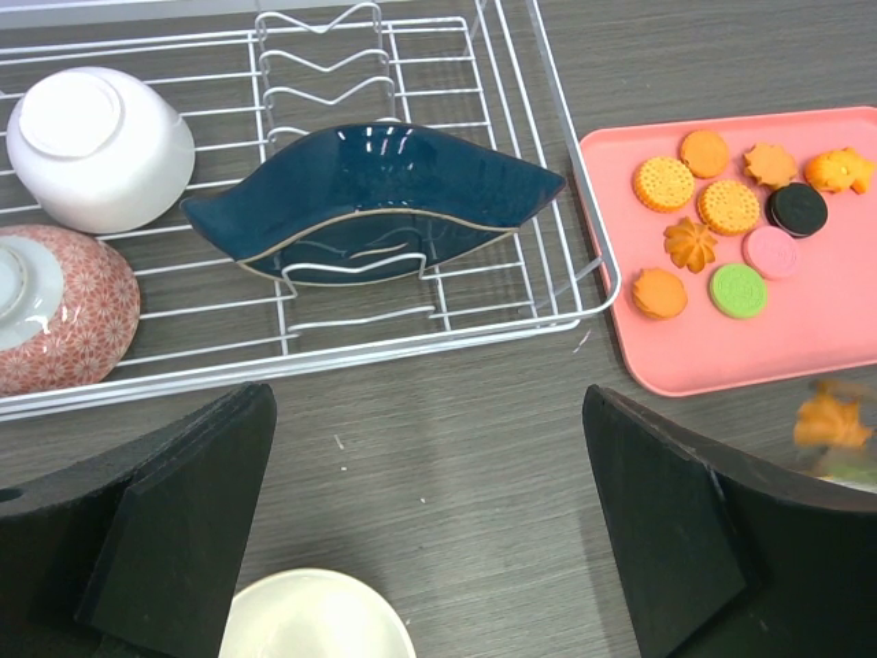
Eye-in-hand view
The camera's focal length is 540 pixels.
Splitting the image down the middle and listing items per half, on which half's list, right or left, does the red patterned bowl at 69,291 appear?
Answer:
left
In normalised coordinates running from -1 at the left edge to +1 at the right edge, is the cream round bowl at 102,151's horizontal coordinate negative or positive?
Answer:
negative
To spot the orange cookie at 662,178 near the beginning of an edge-to-edge sweep of the photo, should the sweep begin at the right or left edge?
Answer:
right
